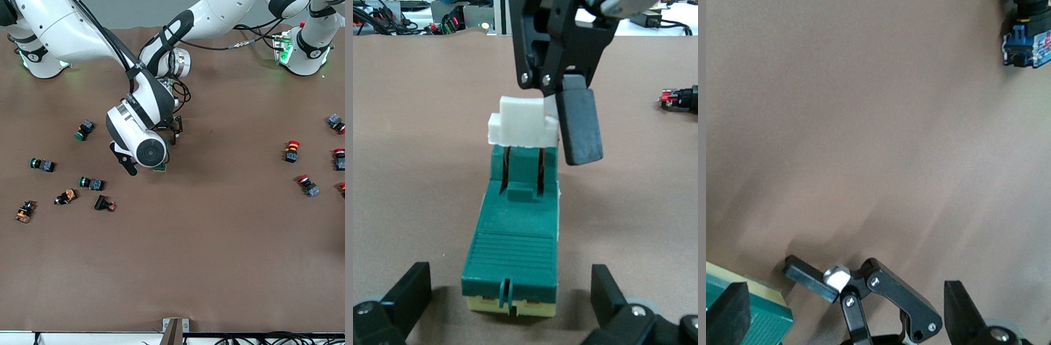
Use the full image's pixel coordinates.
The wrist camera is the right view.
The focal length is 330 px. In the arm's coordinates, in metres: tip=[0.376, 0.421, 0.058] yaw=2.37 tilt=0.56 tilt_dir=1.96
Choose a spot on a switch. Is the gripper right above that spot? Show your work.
Switch: at (1033, 35)
Where the gripper would land: (801, 230)
Offset right in the image ~ 0.181 m
Offset up in the image ~ 0.122 m
Image right, in the arm's axes = (cos(yaw), sin(yaw)) = (cos(2.37), sin(2.37)) = (-0.717, 0.697)
Image up, in the arm's axes = (-sin(yaw), cos(yaw)) = (-0.697, -0.717)
Move = offset right * image right + offset up * image up = 0.181 * (-0.717, 0.697) + 0.122 * (-0.697, -0.717) = (-0.215, 0.039) m
New position = tip + move = (0.376, 0.421) + (-0.215, 0.039) = (0.161, 0.460) m
Length of the move = sqrt((-0.215)**2 + 0.039**2) = 0.219 m
Lined up (within 0.02 m)? 0.219 >= 0.02, so no
